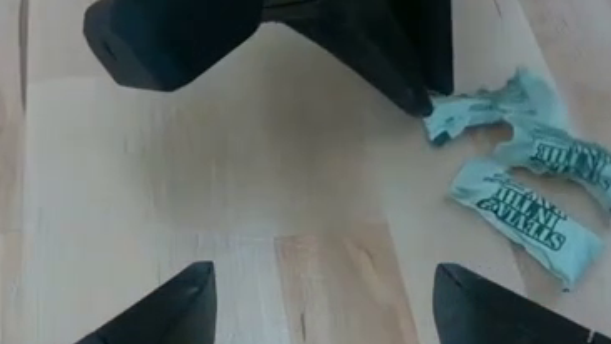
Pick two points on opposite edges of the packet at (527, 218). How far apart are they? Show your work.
Physical size ≈ 5.5 cm
Opposite edges: (465, 167), (586, 267)
Size in the image = √((586 - 465)² + (267 - 167)²) = 157 px
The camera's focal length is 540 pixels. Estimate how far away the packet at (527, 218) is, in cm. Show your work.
Depth = focal length · physical size / size in the image = 540 · 5.5 / 157 = 18.9 cm
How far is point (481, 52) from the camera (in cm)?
23.6
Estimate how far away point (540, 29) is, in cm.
24.4
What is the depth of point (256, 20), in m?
0.151
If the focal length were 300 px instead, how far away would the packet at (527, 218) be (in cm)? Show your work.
Depth = focal length · physical size / size in the image = 300 · 5.5 / 157 = 10.5 cm
